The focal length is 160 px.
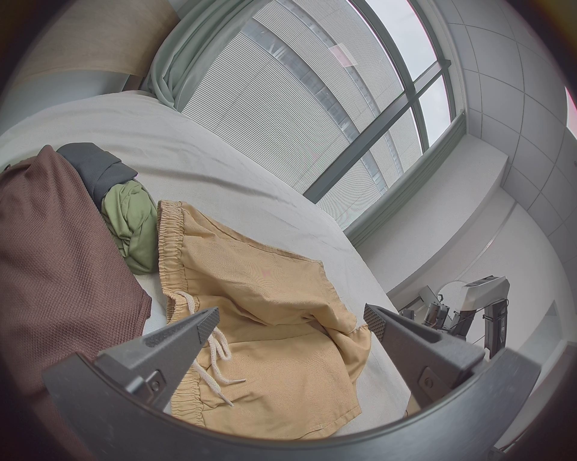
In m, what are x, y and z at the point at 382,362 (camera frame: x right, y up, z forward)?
(0.289, -0.403, 0.340)

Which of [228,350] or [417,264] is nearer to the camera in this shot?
[228,350]

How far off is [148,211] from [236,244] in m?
0.161

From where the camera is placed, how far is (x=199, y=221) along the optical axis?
223 millimetres

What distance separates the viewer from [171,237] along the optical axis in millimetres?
151

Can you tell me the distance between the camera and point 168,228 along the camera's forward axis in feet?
0.500

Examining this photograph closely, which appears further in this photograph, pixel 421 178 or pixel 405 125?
pixel 421 178

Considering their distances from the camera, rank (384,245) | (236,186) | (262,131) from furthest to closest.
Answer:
1. (384,245)
2. (262,131)
3. (236,186)

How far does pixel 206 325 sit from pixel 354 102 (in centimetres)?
161.3

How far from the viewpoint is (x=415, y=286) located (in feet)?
6.184

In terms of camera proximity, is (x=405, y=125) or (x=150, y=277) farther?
(x=405, y=125)

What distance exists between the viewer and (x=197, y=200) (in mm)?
313

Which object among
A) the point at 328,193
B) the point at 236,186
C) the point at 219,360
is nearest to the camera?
the point at 219,360

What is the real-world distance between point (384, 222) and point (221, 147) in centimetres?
208.7

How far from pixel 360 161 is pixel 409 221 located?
3.687 feet

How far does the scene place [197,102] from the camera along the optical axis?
2.374 feet

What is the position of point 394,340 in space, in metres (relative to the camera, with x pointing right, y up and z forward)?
(0.052, -0.053, 0.057)

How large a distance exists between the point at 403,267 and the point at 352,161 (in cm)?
142.9

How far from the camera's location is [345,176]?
1.437 metres

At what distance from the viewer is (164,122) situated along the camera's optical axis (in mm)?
440

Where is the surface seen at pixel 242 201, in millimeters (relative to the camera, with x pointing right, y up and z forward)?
(-140, 91, 460)

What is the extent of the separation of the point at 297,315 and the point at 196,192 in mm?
335

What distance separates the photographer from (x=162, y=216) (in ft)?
0.508
